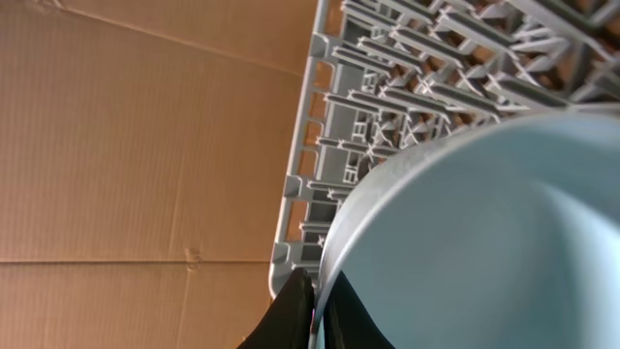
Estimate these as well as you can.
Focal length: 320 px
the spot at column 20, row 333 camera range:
0.503 m.
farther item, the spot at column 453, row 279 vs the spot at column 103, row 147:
The spot at column 103, row 147.
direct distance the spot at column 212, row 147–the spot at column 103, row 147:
0.169 m.
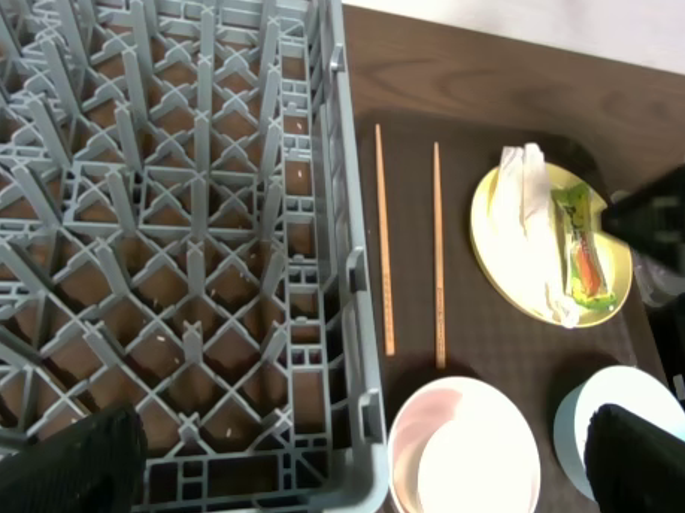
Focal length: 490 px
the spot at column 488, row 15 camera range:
0.596 m.
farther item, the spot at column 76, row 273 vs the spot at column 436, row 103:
The spot at column 436, row 103.
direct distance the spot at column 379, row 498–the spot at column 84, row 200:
0.306 m.
